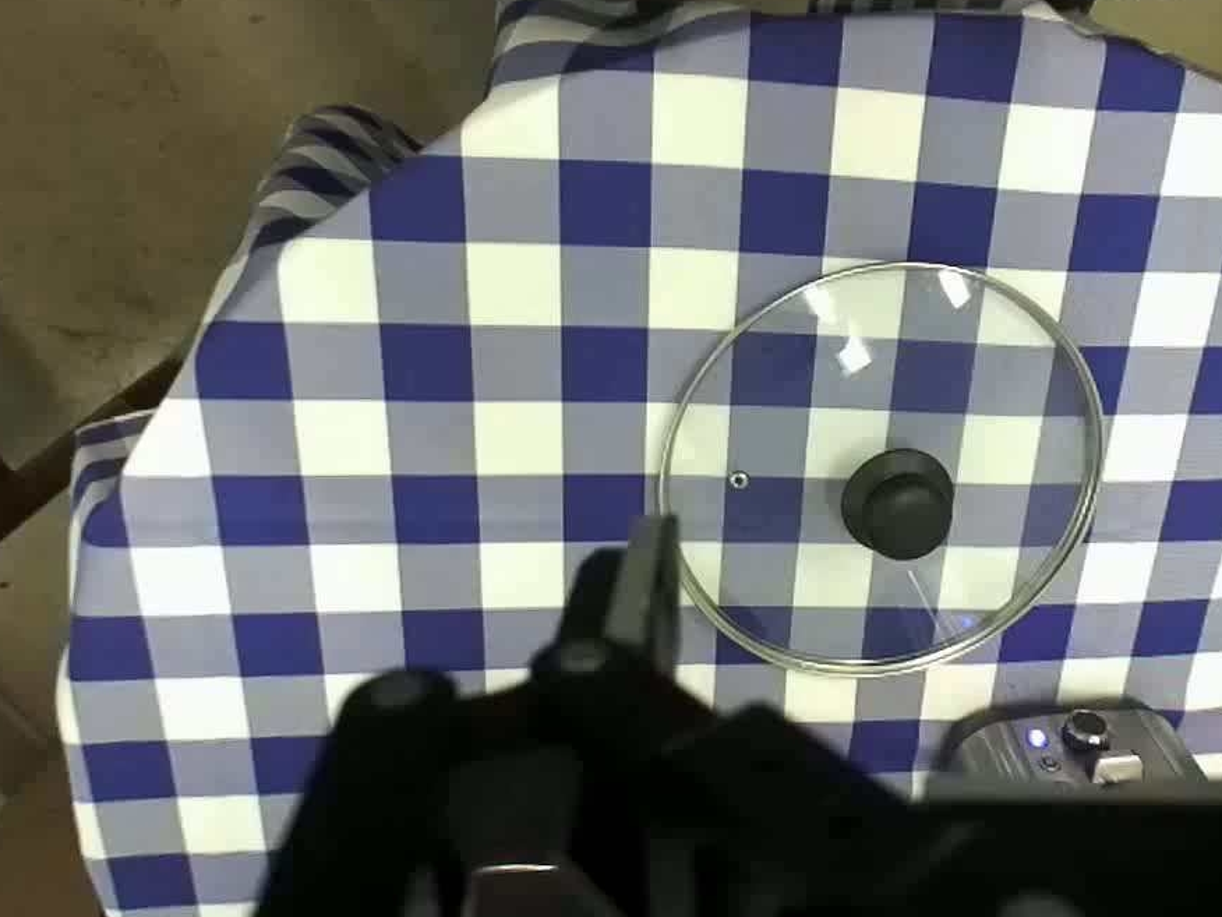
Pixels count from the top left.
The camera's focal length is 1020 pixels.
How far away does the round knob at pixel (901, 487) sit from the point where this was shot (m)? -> ~0.522 metres.
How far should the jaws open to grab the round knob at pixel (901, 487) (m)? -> ~0.059 metres.
